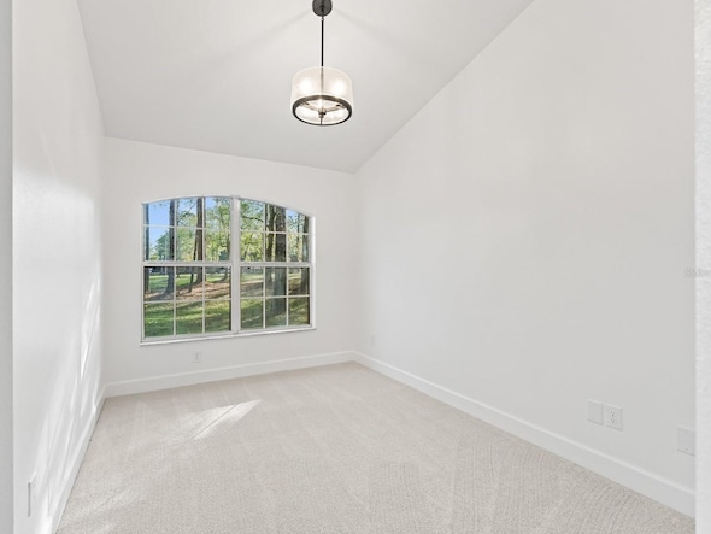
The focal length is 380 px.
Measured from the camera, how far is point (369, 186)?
4.55 metres

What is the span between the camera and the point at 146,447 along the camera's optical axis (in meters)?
2.48

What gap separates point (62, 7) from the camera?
1.93 metres

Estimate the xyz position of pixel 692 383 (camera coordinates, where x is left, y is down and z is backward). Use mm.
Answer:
(-1725, 602, -1974)

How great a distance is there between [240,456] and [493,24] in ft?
11.5

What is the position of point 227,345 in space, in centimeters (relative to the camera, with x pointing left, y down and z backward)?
(140, 86, -405)

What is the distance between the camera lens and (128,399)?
3.37 metres

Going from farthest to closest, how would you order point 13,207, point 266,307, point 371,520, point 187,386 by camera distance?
point 266,307
point 187,386
point 371,520
point 13,207

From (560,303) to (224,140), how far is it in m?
3.34

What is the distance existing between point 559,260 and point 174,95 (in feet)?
10.6

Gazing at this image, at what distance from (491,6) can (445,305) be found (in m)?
2.28

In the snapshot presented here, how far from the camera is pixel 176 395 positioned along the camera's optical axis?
3.47 meters

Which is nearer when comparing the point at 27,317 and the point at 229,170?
the point at 27,317

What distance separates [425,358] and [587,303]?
5.29ft

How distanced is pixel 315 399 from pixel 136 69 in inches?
120

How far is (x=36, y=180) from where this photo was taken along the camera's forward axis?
147 centimetres

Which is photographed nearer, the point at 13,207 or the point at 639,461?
the point at 13,207

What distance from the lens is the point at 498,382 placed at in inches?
114

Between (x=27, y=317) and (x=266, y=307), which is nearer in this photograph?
(x=27, y=317)

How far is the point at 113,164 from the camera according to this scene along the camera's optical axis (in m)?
3.52

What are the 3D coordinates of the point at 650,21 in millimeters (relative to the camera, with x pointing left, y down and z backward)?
(-1569, -1309, -2076)

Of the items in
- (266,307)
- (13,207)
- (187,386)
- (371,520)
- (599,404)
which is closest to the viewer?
(13,207)

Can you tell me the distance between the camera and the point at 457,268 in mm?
3274
